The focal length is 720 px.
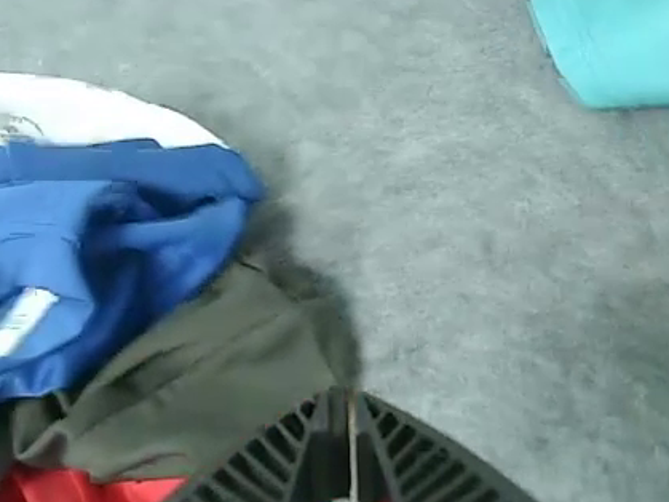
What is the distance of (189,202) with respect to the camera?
31.4cm

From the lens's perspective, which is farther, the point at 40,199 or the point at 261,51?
the point at 261,51

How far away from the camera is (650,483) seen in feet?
0.807

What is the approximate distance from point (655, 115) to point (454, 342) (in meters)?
0.132

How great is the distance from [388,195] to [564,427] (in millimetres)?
131

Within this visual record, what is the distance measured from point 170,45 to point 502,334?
0.260 metres

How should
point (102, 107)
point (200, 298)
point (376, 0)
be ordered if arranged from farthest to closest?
point (376, 0) → point (102, 107) → point (200, 298)

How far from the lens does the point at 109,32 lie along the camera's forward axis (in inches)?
17.62

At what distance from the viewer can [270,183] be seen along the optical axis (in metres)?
0.359

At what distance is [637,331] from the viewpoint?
10.60 inches

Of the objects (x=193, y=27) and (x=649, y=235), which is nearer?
(x=649, y=235)

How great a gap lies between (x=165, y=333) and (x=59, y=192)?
64 millimetres

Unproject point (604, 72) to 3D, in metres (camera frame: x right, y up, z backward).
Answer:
(0.113, 0.075, -0.300)

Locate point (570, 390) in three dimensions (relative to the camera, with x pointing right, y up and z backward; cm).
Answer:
(9.1, -5.4, -26.9)

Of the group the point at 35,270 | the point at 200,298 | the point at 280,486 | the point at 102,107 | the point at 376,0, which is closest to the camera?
the point at 280,486

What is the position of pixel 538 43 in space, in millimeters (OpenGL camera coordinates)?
(97, 98, -341)

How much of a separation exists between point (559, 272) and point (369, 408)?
0.186m

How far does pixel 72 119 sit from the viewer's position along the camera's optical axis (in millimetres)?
329

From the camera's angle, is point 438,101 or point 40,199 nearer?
point 40,199

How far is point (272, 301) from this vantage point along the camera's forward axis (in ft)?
0.931

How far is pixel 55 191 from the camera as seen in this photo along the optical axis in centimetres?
27.6

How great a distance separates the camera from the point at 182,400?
27.3 cm

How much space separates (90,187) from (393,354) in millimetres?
134
